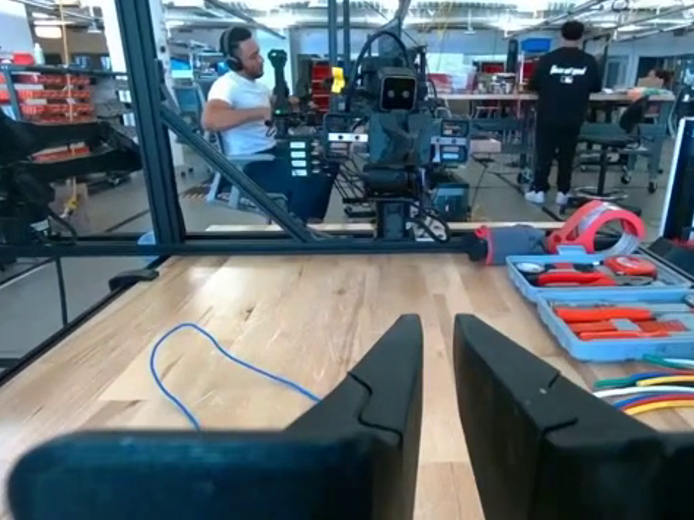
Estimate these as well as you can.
Input: Tell me the distance from the viewpoint to the surface at column 618, row 19. I need it in mm. A rough figure will do. Leave out the unit.
Output: 4025
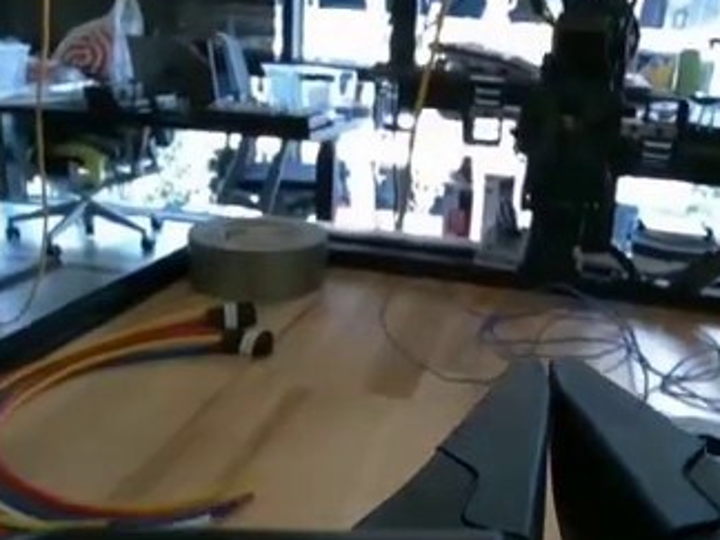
Input: Tell me the distance from the viewpoint to the surface at column 387, row 74. I need it in mm. A rough figure will do. Leave out the unit.
Output: 1228
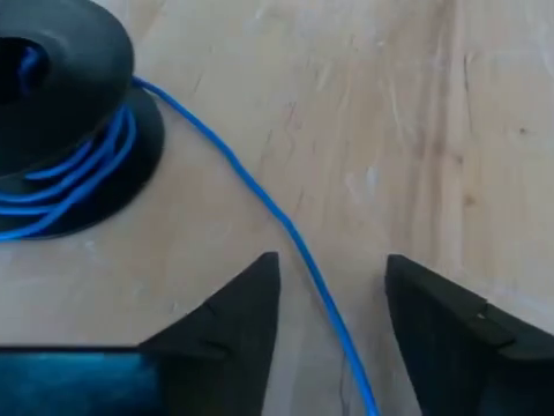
Input: Tell me the distance from the viewpoint to the surface at column 344, row 326. I need it in mm. A rough figure will do. Leave out the unit.
Output: 99
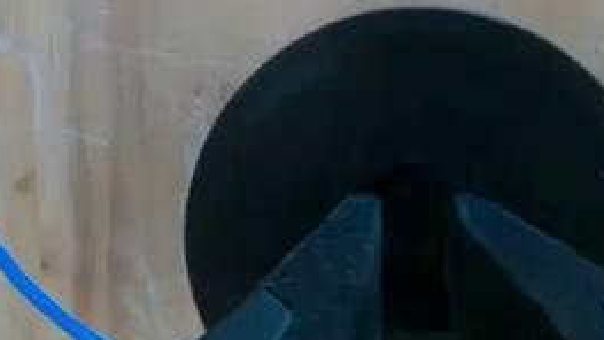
Input: Tell me the distance from the viewpoint to the surface at column 166, row 196. I need it in mm. A rough figure will do. Leave out the unit.
Output: 147
